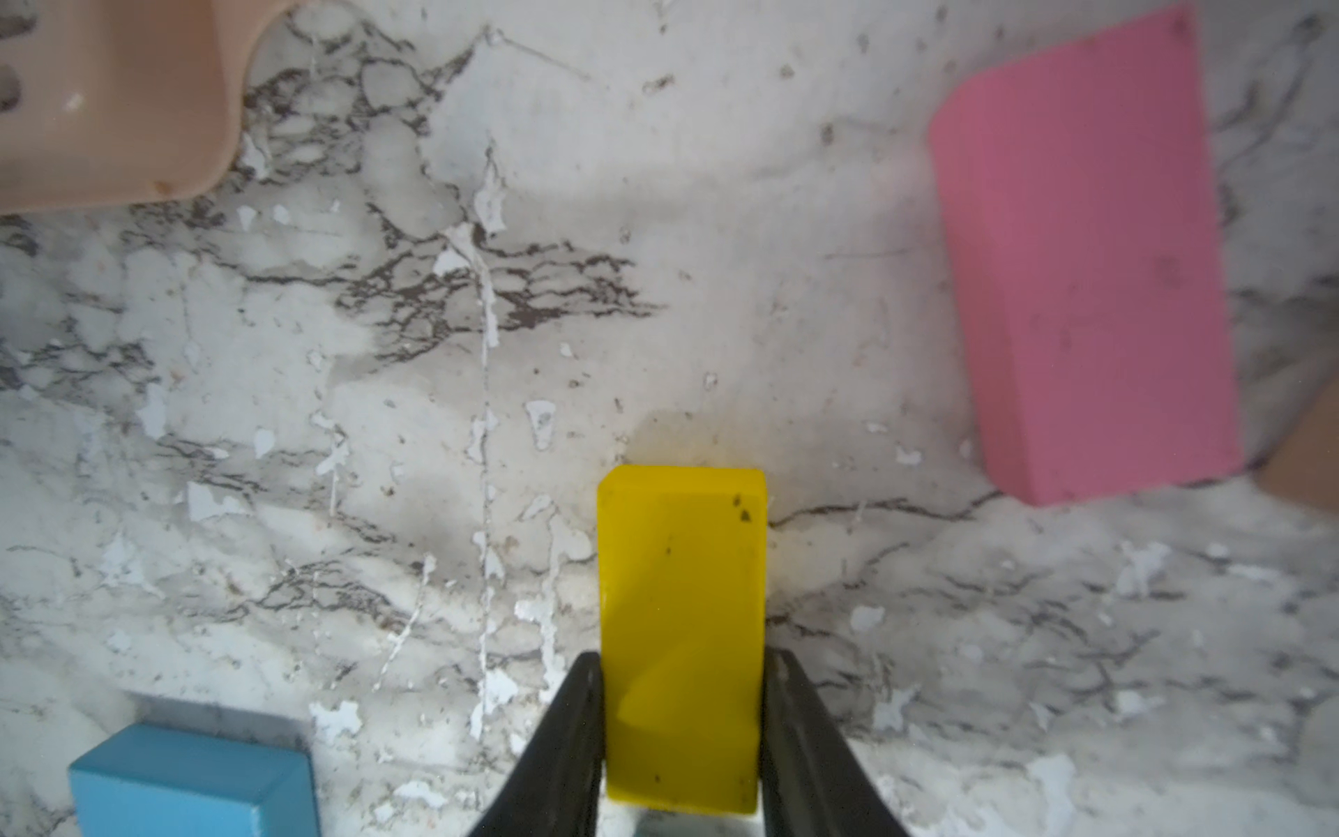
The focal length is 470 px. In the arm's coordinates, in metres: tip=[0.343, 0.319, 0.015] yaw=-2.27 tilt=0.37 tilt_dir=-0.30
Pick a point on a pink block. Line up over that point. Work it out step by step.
Pink block: at (1086, 268)
Where the gripper would land: (675, 683)
Offset right in the picture ≈ 0.061 m
Offset up in the picture ≈ 0.074 m
Picture right, in the arm's axes = (cos(yaw), sin(yaw)) = (cos(-2.27), sin(-2.27)) = (-0.644, -0.765)
Picture up, in the arm's axes = (-sin(yaw), cos(yaw)) = (0.765, -0.644)
Move = offset right · picture right + offset up · picture up = 0.061 · (-0.644, -0.765) + 0.074 · (0.765, -0.644) = (0.017, -0.094) m
New position = tip + move = (0.343, 0.319) + (0.017, -0.094) = (0.360, 0.225) m
Length of the move = √(0.017² + (-0.094)²) = 0.096 m
Lined up before the move (within 0.02 m)? 0.096 ≥ 0.02, so no
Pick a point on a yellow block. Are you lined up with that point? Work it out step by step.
Yellow block: at (682, 580)
Where the gripper would land: (675, 683)
Offset right in the picture ≈ 0.003 m
Offset up in the picture ≈ 0.026 m
Picture right, in the arm's axes = (cos(yaw), sin(yaw)) = (cos(-2.27), sin(-2.27)) = (-0.644, -0.765)
Picture up, in the arm's axes = (-sin(yaw), cos(yaw)) = (0.765, -0.644)
Move = offset right · picture right + offset up · picture up = 0.003 · (-0.644, -0.765) + 0.026 · (0.765, -0.644) = (0.018, -0.019) m
New position = tip + move = (0.343, 0.319) + (0.018, -0.019) = (0.361, 0.300) m
Length of the move = √(0.018² + (-0.019)²) = 0.026 m
Lined up (within 0.02 m)? 0.026 ≥ 0.02, so no
